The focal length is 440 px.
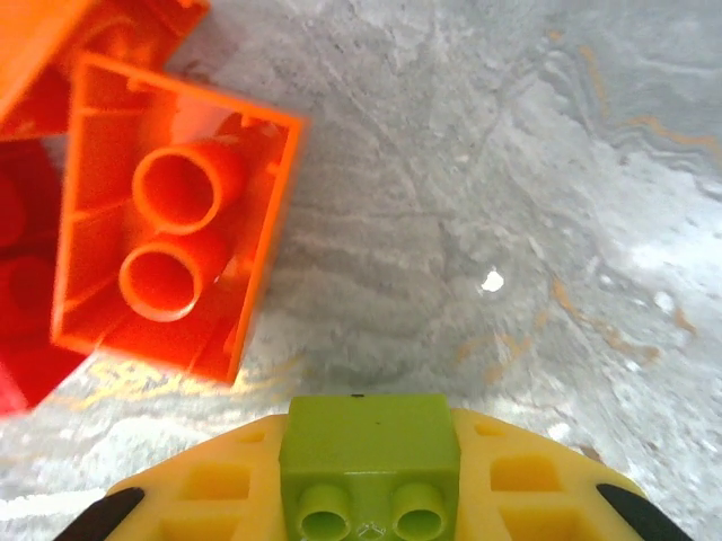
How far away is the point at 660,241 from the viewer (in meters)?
0.095

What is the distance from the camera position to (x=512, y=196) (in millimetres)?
91

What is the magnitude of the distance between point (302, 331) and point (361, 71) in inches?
2.22

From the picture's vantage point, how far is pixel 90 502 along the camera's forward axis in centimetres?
11.8

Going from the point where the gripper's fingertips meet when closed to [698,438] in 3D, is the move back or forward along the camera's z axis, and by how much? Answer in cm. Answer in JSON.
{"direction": "forward", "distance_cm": 2.2}

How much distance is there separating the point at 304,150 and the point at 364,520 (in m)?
0.068

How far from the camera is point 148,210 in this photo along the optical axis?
6.8cm

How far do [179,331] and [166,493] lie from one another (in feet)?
0.096

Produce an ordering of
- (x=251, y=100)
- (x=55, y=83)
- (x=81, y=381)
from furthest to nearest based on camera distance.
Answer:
(x=81, y=381)
(x=251, y=100)
(x=55, y=83)

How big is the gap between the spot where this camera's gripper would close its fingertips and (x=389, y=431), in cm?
1.6

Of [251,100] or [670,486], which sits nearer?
[251,100]

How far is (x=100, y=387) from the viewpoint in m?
0.105

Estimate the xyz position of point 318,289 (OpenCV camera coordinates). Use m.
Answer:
(-0.010, 0.004, 0.097)

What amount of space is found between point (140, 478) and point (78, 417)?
0.180 ft

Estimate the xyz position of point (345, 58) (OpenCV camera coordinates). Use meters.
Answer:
(-0.003, -0.039, 0.081)

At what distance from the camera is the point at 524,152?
8.8 centimetres

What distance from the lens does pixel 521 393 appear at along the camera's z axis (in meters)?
0.109

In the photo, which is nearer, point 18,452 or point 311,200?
point 311,200

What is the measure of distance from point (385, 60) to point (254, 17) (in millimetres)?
25

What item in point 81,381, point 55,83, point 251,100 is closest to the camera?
point 55,83

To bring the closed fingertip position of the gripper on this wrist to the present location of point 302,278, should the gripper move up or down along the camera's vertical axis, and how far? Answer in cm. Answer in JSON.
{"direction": "up", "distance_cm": 3.4}

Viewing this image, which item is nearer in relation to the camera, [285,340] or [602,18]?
[602,18]

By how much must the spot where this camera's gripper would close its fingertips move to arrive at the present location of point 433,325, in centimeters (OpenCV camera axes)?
(1.5, -2.3, 0.8)

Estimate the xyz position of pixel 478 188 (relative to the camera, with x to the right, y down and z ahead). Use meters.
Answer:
(0.024, -0.017, 0.090)

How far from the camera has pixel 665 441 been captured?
4.53 inches

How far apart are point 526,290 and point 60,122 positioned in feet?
0.305

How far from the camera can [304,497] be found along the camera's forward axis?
0.062 m
